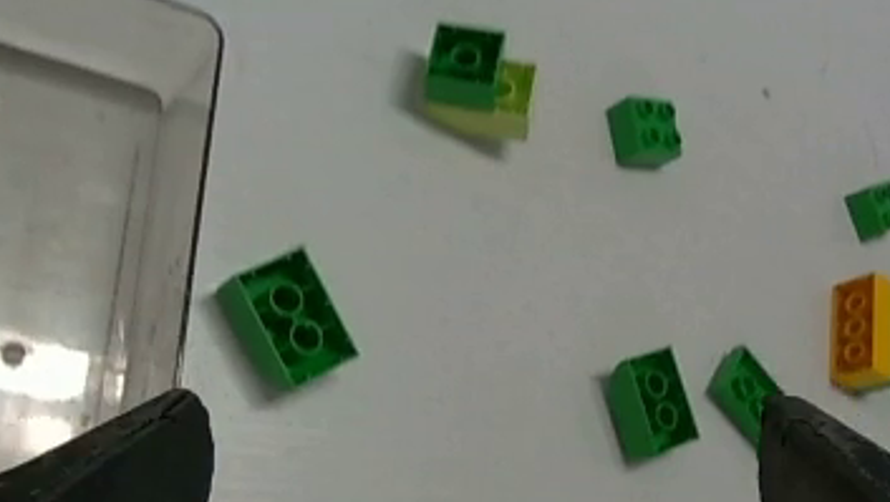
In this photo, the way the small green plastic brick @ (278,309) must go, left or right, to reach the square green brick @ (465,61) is right.
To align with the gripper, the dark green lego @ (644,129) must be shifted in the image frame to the left.
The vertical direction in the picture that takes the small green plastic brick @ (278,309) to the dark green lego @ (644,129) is up.
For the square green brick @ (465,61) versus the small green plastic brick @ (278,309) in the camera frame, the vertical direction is up.
